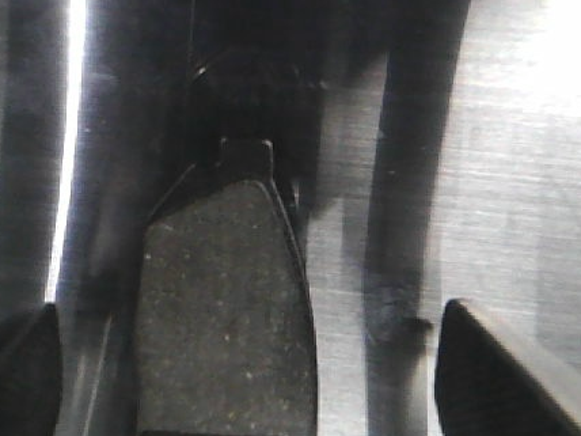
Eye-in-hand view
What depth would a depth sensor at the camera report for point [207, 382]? About 13.2 centimetres.
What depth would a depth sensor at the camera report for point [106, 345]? About 14.1 centimetres.
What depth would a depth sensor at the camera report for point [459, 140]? About 13.8 centimetres.
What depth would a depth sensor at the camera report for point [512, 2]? About 13.5 centimetres.
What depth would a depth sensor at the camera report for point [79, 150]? About 13.5 centimetres.
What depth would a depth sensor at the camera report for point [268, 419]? About 13.2 centimetres.
